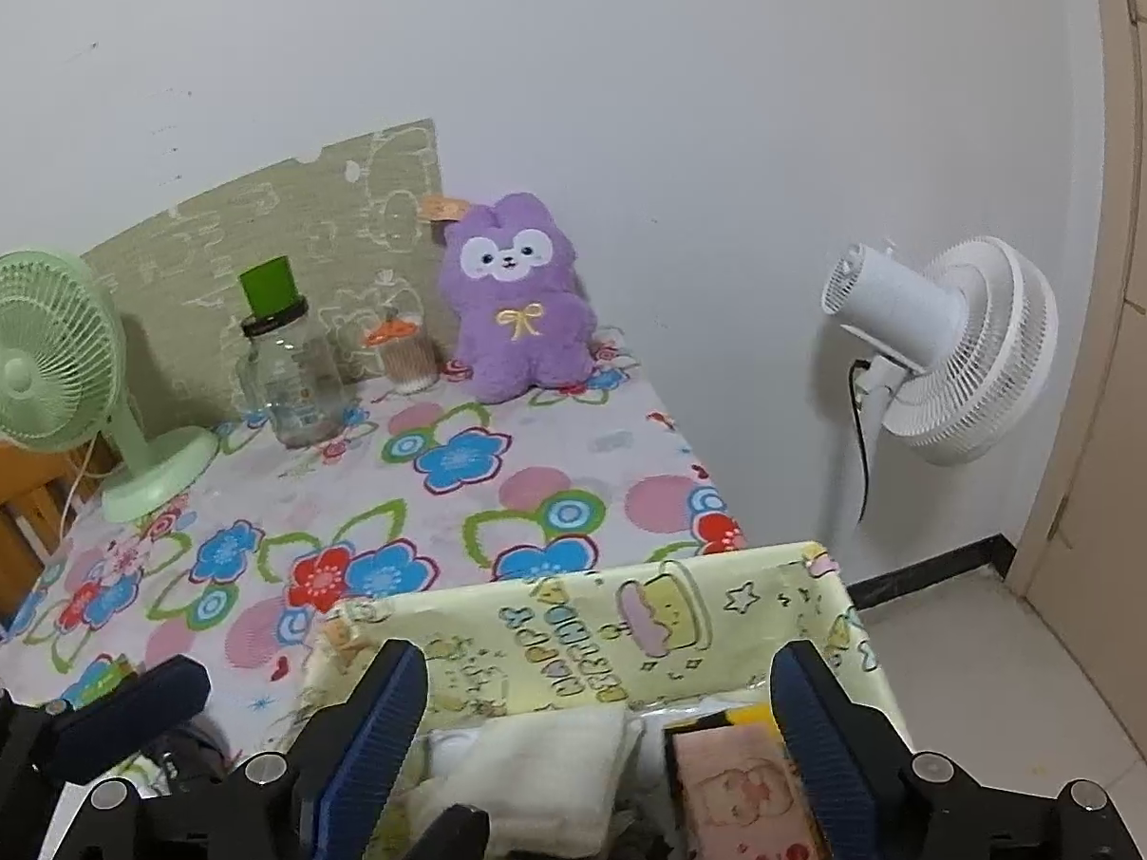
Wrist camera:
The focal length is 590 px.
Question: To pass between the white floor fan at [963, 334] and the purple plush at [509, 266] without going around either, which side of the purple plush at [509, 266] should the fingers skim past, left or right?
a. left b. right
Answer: b

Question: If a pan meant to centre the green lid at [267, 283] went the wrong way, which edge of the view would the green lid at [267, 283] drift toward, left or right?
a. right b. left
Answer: b

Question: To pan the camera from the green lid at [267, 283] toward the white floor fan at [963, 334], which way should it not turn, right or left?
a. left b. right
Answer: a

